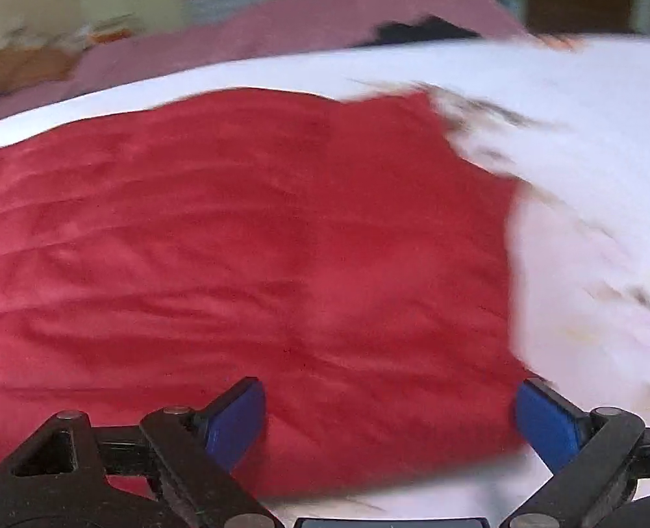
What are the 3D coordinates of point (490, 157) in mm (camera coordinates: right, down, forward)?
(116, -76, 323)

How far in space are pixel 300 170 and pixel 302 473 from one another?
14.7 centimetres

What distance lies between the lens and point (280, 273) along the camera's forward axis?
0.189m

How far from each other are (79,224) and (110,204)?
22mm

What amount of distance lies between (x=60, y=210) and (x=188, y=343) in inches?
6.07

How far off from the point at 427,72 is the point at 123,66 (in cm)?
145.8

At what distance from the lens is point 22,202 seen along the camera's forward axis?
279 mm

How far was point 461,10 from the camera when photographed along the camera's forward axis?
1.345 metres

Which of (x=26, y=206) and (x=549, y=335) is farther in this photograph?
(x=26, y=206)

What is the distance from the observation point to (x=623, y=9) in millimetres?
2330

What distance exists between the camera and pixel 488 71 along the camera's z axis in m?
0.433

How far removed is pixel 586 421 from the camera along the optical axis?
0.086m

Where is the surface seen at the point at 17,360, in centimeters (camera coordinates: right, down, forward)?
(-13.2, 4.0, 17.2)

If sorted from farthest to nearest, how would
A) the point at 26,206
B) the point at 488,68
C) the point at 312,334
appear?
the point at 488,68 → the point at 26,206 → the point at 312,334

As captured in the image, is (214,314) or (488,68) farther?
(488,68)

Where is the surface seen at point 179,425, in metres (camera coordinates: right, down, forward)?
(-0.030, 0.032, 0.089)

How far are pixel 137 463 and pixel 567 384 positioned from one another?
0.183 metres

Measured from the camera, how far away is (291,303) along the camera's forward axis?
0.178 meters

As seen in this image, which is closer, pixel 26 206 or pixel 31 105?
pixel 26 206

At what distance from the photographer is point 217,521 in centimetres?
6.2

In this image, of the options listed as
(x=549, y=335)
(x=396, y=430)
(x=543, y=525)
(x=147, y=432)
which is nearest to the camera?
(x=543, y=525)

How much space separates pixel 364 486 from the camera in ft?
0.476

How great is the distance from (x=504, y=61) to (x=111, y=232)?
41.1cm
